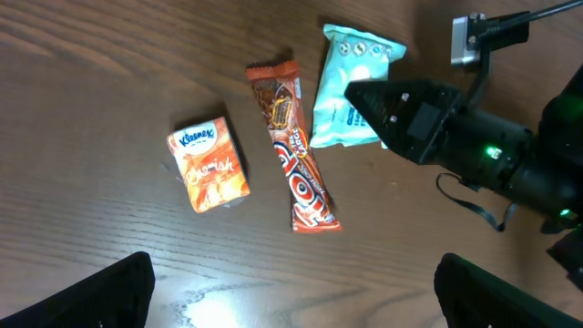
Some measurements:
(1) Which side would I find the packet at (341,107) on relative to my fingers, left or right?
Solution: right
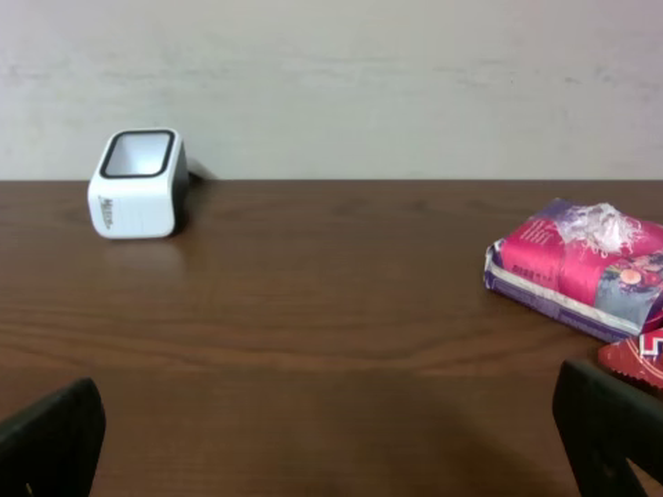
(2) Which side would I find the scanner on relative to my fingers, left or right?
Solution: left
